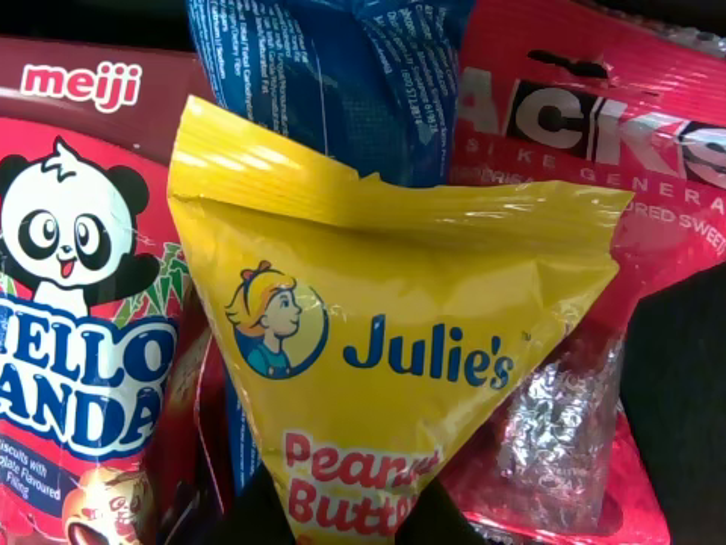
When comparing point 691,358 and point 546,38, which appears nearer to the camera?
point 546,38

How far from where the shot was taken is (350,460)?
2.47 inches

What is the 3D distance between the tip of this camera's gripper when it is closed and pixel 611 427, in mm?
57

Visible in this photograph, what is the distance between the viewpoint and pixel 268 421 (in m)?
0.06

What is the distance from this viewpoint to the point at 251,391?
62mm

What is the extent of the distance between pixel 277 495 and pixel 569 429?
6.3 centimetres

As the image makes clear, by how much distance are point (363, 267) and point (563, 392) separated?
0.06 metres

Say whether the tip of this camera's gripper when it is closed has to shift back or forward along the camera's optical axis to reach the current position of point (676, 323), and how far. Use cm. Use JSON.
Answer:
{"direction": "forward", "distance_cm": 2.9}

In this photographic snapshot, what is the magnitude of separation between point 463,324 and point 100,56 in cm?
8.1

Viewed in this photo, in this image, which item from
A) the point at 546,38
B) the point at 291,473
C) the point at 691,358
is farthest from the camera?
the point at 691,358

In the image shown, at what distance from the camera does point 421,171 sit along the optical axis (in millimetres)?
81

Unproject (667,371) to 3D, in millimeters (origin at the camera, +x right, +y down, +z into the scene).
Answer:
(77, 25, 126)

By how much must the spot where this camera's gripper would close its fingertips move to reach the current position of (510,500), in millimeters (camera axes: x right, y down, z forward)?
(38, 17, 15)

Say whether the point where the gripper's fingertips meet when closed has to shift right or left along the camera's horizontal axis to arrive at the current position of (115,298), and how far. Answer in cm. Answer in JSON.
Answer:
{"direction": "left", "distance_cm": 4.1}

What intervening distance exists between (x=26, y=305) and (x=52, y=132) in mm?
33

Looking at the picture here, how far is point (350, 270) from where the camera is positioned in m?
0.06

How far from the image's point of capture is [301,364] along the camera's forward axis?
61 millimetres

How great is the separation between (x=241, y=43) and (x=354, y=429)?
57 mm

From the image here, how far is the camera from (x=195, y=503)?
0.11m

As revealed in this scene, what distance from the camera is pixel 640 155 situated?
0.10m

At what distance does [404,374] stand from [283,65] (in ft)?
0.15

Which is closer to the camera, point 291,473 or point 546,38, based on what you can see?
point 291,473

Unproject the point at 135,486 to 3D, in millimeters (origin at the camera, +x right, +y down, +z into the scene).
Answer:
(-44, 42, 93)

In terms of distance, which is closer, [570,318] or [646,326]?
[570,318]

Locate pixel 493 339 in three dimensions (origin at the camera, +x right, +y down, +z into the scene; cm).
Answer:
(1.7, 0.9, 6.6)

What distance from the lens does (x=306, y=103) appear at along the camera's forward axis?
7.3 cm

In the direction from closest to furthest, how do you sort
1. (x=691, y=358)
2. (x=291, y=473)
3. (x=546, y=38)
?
(x=291, y=473)
(x=546, y=38)
(x=691, y=358)
